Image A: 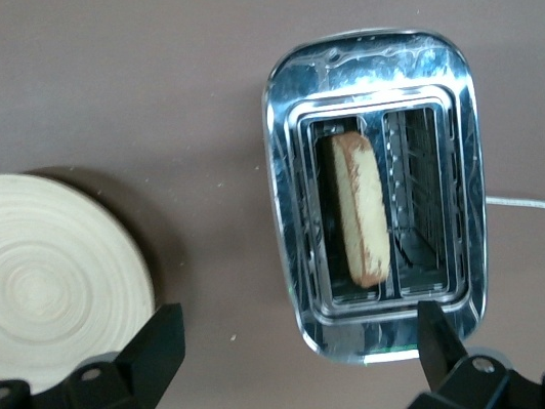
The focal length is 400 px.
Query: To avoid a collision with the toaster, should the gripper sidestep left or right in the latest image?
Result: left
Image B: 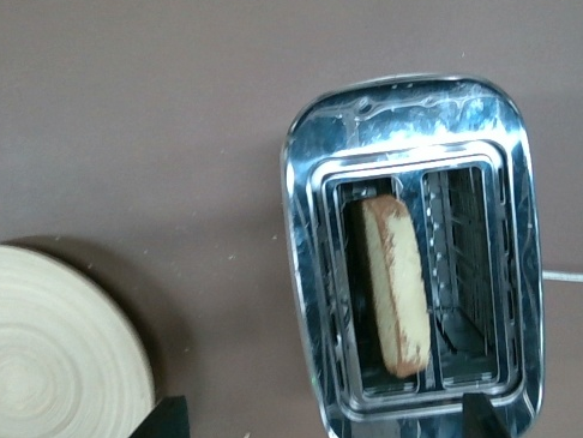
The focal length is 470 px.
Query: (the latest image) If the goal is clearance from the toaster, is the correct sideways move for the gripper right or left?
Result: left
